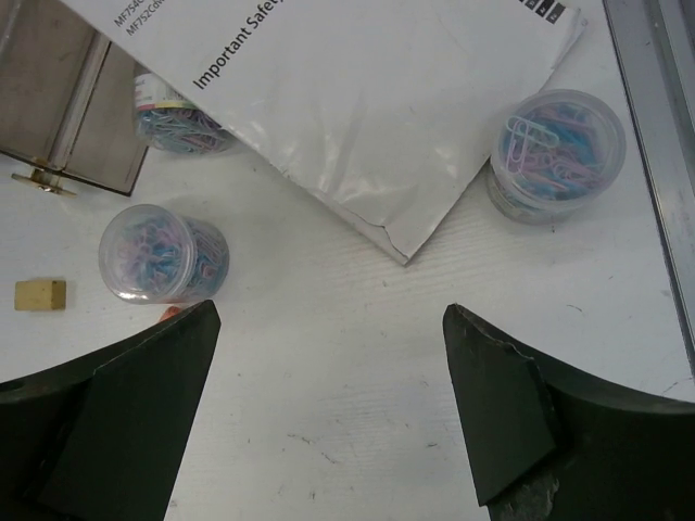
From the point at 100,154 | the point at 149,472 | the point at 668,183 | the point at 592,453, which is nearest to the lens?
the point at 592,453

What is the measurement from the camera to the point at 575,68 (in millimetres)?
250

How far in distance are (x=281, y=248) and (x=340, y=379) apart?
9.4cm

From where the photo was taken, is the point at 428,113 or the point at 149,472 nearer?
the point at 149,472

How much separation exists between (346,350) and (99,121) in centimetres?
21.2

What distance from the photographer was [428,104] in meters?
0.262

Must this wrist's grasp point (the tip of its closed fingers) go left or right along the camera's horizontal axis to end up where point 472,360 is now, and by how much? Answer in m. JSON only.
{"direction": "right", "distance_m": 0.041}

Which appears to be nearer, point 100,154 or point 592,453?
point 592,453

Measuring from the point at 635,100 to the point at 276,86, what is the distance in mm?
215

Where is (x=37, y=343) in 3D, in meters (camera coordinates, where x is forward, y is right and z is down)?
(0.319, -0.235, 0.058)

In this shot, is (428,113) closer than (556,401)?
No

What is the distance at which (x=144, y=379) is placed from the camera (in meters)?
0.098

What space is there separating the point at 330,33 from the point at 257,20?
0.144 feet

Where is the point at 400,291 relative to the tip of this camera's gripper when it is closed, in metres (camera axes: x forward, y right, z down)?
(0.118, 0.039, -0.001)

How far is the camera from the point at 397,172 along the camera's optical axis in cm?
25.6

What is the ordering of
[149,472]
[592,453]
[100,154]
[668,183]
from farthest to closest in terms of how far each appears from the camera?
[100,154] > [668,183] > [149,472] > [592,453]

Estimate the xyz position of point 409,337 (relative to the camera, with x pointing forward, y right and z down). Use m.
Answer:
(0.264, 0.038, 0.043)

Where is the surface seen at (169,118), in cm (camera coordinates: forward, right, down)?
(25.7, -10.8, -9.0)

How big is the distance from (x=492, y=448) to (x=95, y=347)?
0.301 metres

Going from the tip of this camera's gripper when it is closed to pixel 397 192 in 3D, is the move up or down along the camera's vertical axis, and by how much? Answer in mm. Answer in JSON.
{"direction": "up", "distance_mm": 61}

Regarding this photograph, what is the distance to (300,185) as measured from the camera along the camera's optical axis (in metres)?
0.253

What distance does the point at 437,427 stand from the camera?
25.7cm

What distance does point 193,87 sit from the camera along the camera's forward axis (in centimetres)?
24.4

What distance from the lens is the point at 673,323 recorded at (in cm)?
23.6

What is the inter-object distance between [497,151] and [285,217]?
14.1 centimetres

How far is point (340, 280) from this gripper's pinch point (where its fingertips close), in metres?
0.127

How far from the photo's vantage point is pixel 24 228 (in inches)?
12.93
